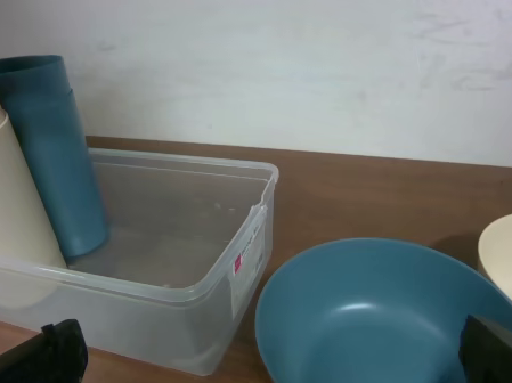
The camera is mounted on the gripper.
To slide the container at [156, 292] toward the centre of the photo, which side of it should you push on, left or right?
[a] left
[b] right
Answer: [a] left
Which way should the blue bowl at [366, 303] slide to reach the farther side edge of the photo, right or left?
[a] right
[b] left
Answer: [b] left
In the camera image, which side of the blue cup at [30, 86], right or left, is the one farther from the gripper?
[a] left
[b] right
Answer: [a] left
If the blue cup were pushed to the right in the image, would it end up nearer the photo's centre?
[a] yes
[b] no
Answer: [a] yes
